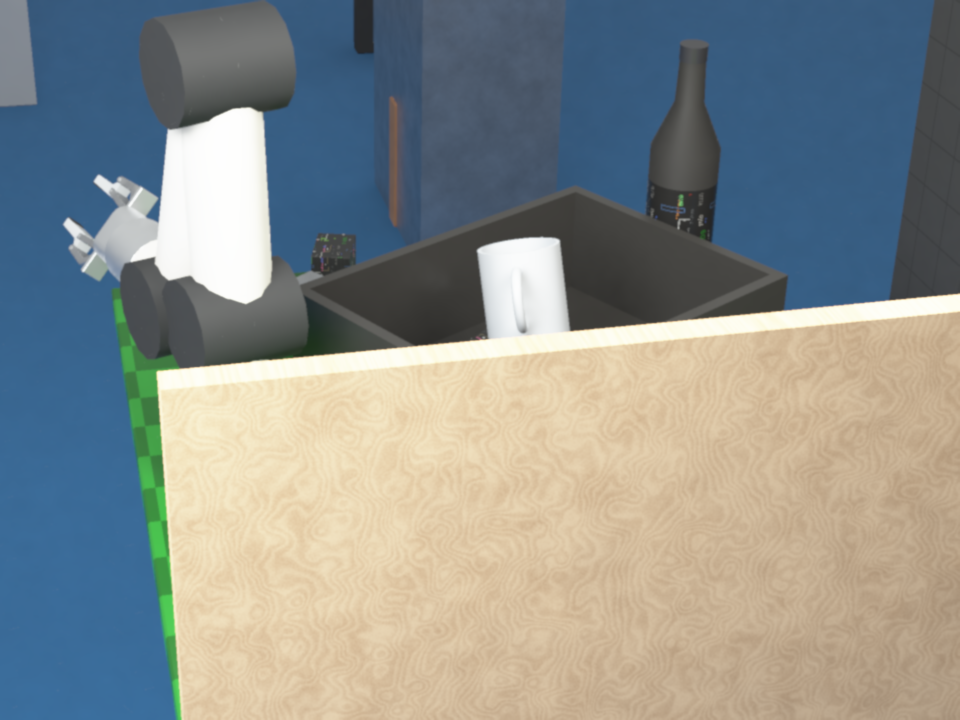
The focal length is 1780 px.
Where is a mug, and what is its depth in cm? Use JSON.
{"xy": [523, 288], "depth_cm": 170.8}
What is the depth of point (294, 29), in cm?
528.8
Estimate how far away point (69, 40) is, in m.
5.15
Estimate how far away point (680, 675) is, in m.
1.13
